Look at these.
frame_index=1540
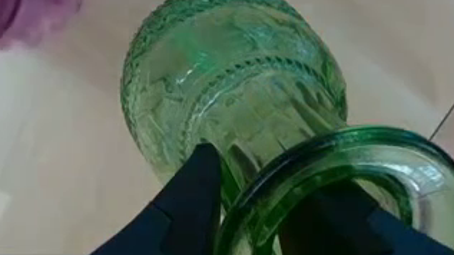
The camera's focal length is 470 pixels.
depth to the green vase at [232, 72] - 126 mm.
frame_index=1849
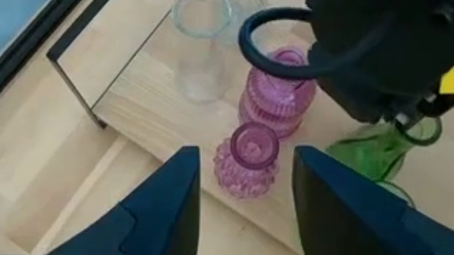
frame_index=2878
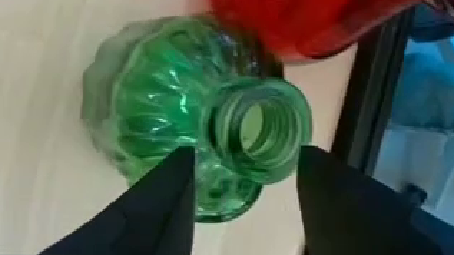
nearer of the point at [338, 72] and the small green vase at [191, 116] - The small green vase at [191, 116].
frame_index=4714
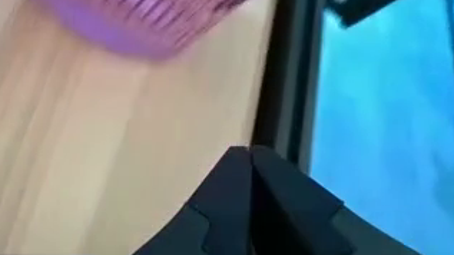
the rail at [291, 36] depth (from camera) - 211 mm.
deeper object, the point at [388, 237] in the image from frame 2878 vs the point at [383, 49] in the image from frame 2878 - The point at [383, 49] in the image from frame 2878.
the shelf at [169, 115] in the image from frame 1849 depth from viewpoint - 481 mm.
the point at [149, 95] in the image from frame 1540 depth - 144 mm.
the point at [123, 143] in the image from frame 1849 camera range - 514 mm.
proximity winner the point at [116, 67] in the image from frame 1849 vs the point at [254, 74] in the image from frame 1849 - The point at [254, 74] in the image from frame 1849.
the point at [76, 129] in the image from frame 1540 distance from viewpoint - 270 mm.
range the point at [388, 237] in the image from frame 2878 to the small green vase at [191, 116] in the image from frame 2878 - 83 mm.
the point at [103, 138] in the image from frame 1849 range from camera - 515 mm.
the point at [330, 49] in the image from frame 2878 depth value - 179 mm.
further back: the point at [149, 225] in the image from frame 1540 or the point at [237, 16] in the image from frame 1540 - The point at [237, 16] in the image from frame 1540.
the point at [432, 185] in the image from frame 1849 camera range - 476 mm.
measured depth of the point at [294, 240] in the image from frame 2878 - 238 mm.
